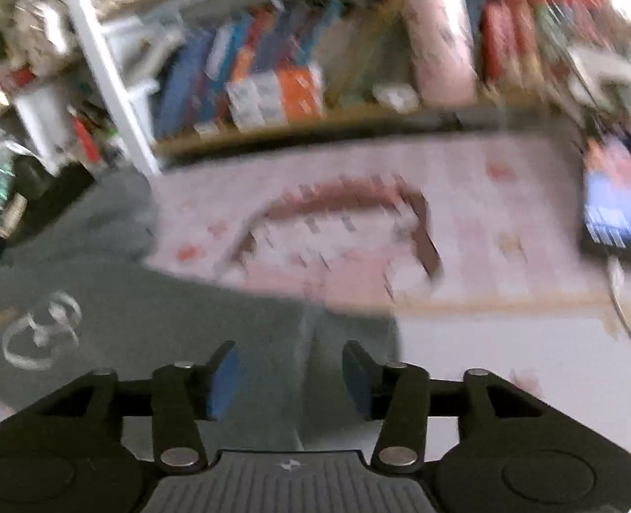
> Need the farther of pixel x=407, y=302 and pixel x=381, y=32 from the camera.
Pixel x=381, y=32.
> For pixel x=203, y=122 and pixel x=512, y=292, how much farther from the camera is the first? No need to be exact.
Roughly 16 inches.
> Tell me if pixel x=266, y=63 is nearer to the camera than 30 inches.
Yes.
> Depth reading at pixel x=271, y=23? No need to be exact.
Roughly 20 inches.
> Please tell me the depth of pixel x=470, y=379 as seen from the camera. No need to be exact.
Roughly 3 inches.
